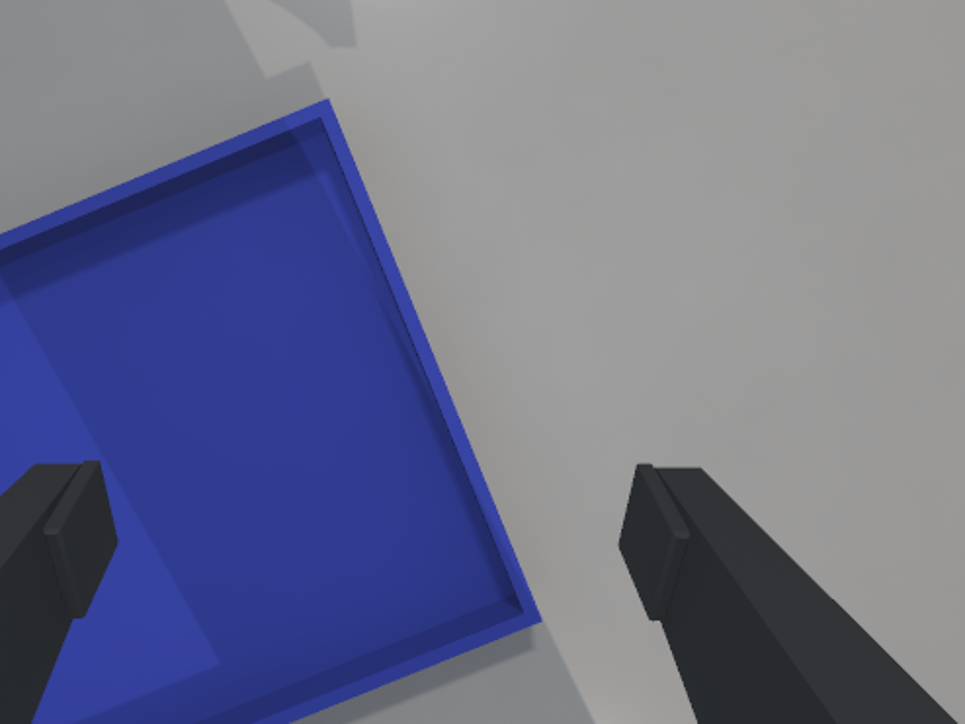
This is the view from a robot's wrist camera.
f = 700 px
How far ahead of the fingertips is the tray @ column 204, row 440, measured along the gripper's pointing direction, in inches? Counting only the direction the gripper points, the tray @ column 204, row 440 is ahead of the jaw tips by 4.4 in.
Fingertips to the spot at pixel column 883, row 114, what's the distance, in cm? From the fingertips, the distance to the spot at pixel column 883, row 114 comes to 23.5 cm.
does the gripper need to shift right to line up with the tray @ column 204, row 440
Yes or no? No
